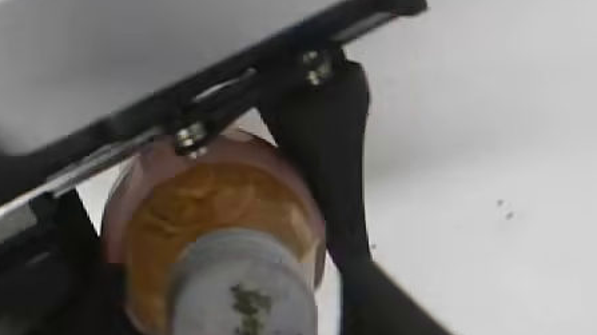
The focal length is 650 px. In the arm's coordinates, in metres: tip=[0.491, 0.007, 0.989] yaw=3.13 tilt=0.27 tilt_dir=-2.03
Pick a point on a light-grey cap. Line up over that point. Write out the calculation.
Light-grey cap: at (242, 323)
Where the gripper would land: (236, 309)
Gap right in the image ≈ 0.001 m
Gap up in the image ≈ -0.002 m
Image right, in the arm's axes = (cos(yaw), sin(yaw)) = (cos(3.13), sin(3.13)) = (-1.000, 0.012)
Image up, in the arm's axes = (-sin(yaw), cos(yaw)) = (-0.012, -1.000)
Move = gap right · image right + gap up · image up = 0.001 · (-1.000, 0.012) + (-0.002) · (-0.012, -1.000) = (-0.001, 0.002) m
Target = tip + move = (0.491, 0.007) + (-0.001, 0.002) = (0.490, 0.009) m
Distance to move = √((-0.001)² + 0.002²) = 0.002 m
Lined up before moving (within 0.02 m)? 0.002 < 0.02, so yes
